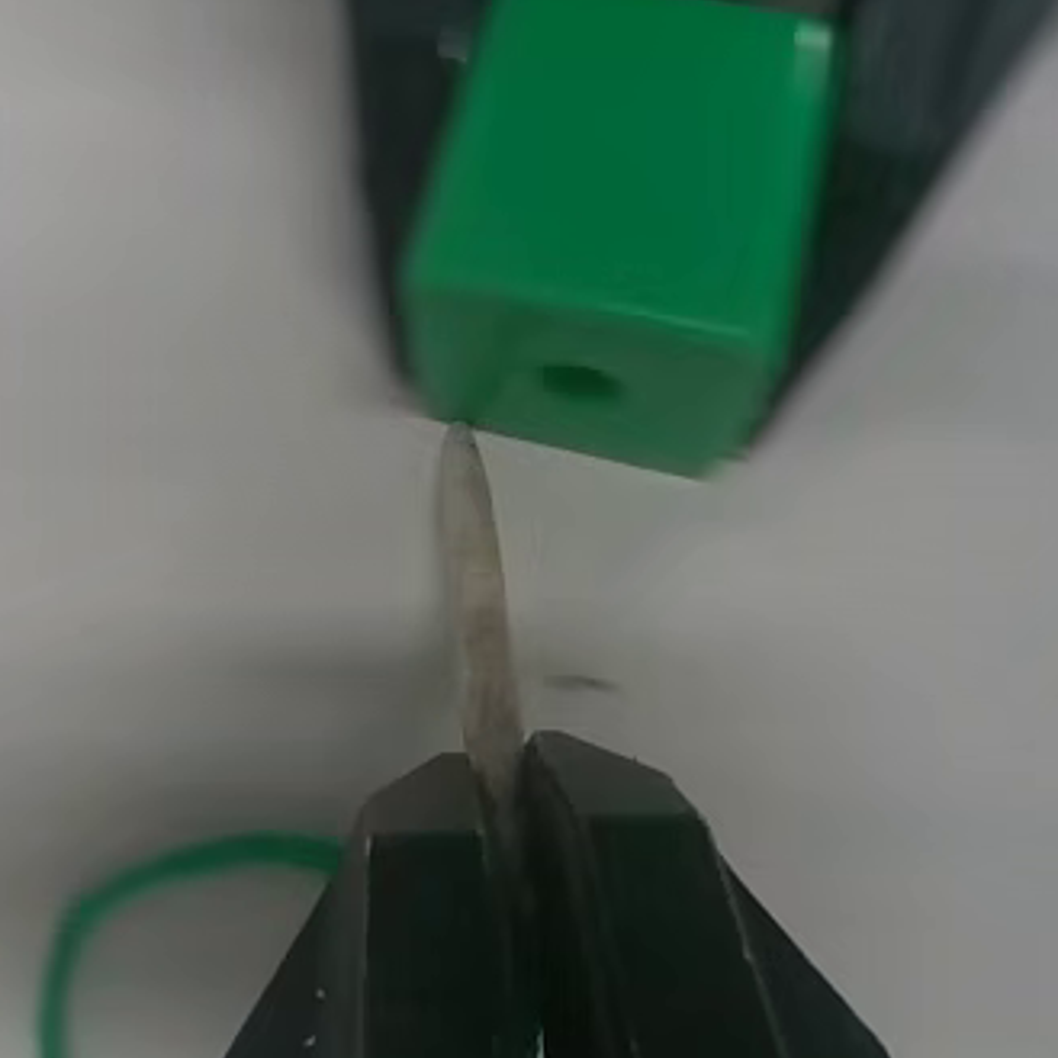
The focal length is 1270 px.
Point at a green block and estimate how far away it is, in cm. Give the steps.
Pixel: (606, 249)
Endpoints: (432, 184), (801, 257)
Size in pixels = sqrt((801 - 432)^2 + (257 - 184)^2) = 376 px
Real size: about 2.8 cm
Distance from the camera = focal length * real size / size in pixels = 1270 * 2.8 / 376 = 9.5 cm
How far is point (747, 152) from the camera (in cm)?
9.2
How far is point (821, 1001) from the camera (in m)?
0.066
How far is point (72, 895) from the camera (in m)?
0.118
